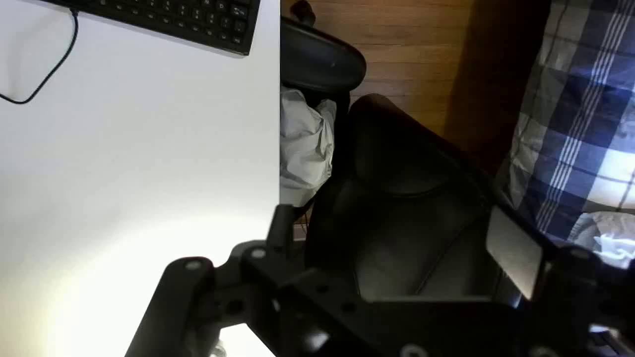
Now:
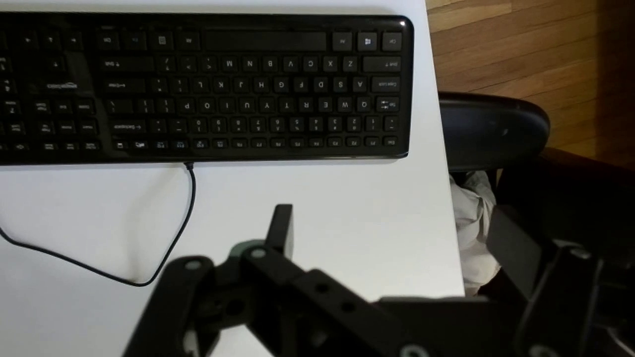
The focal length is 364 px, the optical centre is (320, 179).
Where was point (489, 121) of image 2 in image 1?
[322, 53]
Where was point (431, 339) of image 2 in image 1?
on the gripper
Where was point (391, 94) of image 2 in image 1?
[242, 4]
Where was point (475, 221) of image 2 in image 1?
[313, 134]
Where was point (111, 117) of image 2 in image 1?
out of view
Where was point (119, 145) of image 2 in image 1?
out of view
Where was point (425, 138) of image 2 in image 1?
[265, 46]
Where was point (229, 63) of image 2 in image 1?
out of view
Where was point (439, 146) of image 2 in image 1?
[274, 55]
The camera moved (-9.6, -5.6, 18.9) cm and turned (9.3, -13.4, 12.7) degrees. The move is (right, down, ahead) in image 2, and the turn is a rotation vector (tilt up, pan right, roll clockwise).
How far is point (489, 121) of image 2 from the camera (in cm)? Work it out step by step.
In image 1: (322, 53)
Lens distortion: small
Without the rotation = (322, 53) rotated by (-9.3, 13.4, -12.7) degrees = (385, 107)
Shift in x = 385 - 489 = -104 px
Pixels from centre = 385 - 320 = 65 px
Depth = (focal length · move right - pixels from centre · move ahead) / shift = (364 · (-9.6) - 65 · 18.9) / (-104) = (-3494.4 - 1228.5) / (-104) = -4722.9 / (-104) = 45.4 cm
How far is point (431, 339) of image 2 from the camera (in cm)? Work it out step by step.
In image 1: it moves with the camera, so can't triangulate
Estimated depth ≈ 7.9 cm
